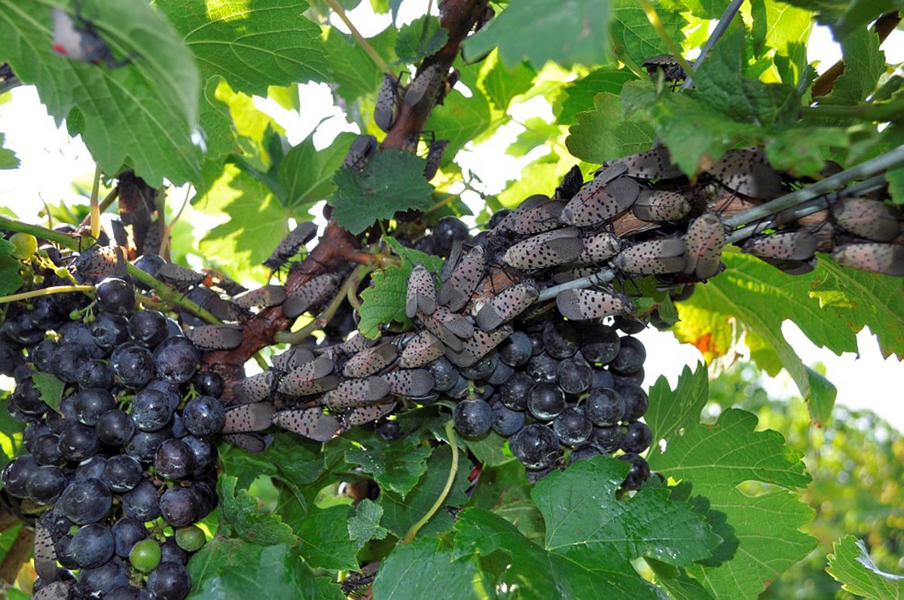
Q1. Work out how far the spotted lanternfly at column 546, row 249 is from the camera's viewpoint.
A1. ~31.8 centimetres

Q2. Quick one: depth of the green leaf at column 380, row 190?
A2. ~38.9 centimetres

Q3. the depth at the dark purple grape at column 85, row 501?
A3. ~34.7 centimetres

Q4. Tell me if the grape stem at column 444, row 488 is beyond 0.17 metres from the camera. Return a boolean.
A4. True

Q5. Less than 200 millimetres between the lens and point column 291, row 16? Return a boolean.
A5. False

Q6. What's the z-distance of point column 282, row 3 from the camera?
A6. ~38.0 centimetres

